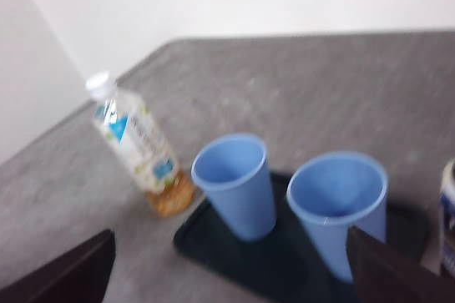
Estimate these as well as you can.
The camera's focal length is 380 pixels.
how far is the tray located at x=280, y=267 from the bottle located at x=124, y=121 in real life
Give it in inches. About 9.4 inches.
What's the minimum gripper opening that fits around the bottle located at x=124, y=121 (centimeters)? It measures about 6.1 centimeters.
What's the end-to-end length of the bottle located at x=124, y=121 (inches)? Looks like 8.2 inches.
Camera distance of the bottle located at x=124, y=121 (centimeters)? Looks like 43.7 centimeters.
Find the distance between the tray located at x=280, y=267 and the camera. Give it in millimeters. That's 402 millimeters.
